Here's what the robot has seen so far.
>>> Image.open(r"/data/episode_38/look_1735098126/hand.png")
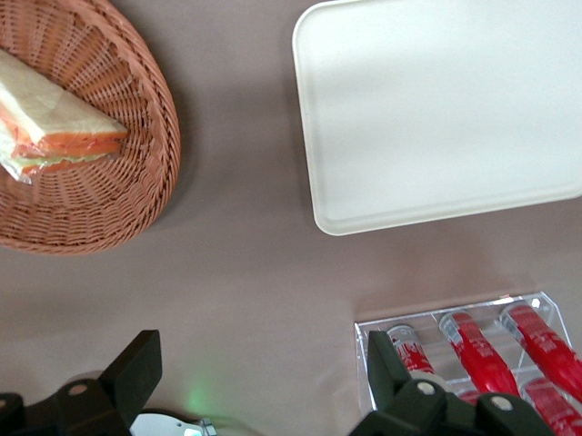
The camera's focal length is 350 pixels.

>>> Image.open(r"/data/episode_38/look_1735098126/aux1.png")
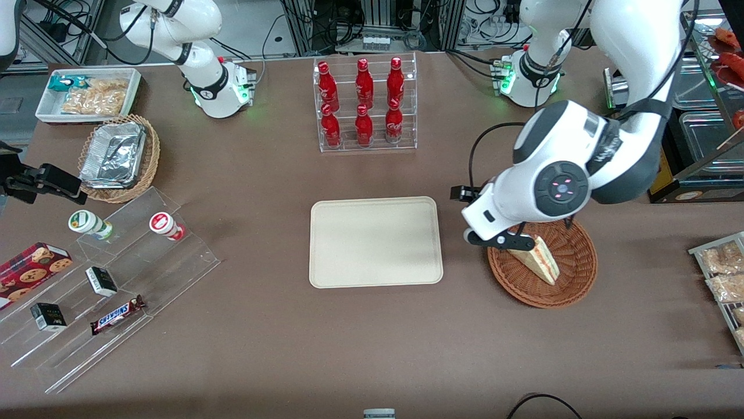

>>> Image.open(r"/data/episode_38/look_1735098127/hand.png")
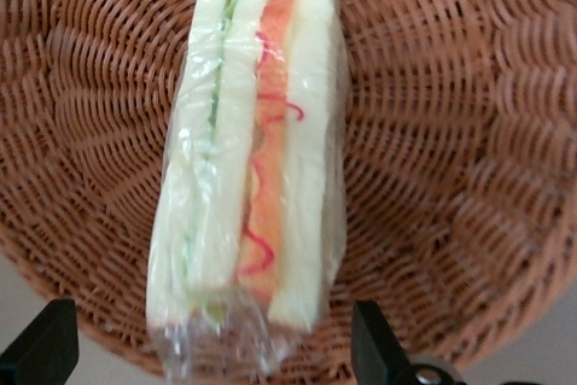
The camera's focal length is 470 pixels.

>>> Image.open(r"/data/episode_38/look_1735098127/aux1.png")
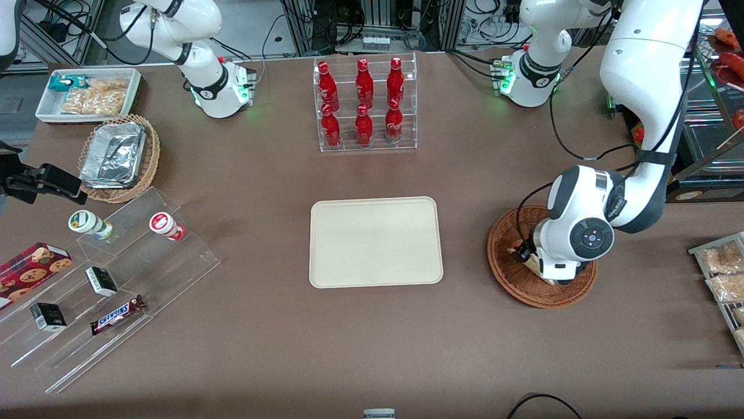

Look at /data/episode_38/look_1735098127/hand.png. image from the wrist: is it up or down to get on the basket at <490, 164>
Up
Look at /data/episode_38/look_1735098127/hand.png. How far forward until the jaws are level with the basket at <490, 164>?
4.3 cm
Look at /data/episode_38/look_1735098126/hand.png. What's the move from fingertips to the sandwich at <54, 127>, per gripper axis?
Left: 18.1 cm, then up: 10.8 cm, then forward: 14.0 cm
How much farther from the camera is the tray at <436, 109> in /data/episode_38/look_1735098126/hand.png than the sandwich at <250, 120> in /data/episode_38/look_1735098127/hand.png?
26.4 cm
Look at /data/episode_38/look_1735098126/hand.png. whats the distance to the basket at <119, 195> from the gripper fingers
32.8 cm
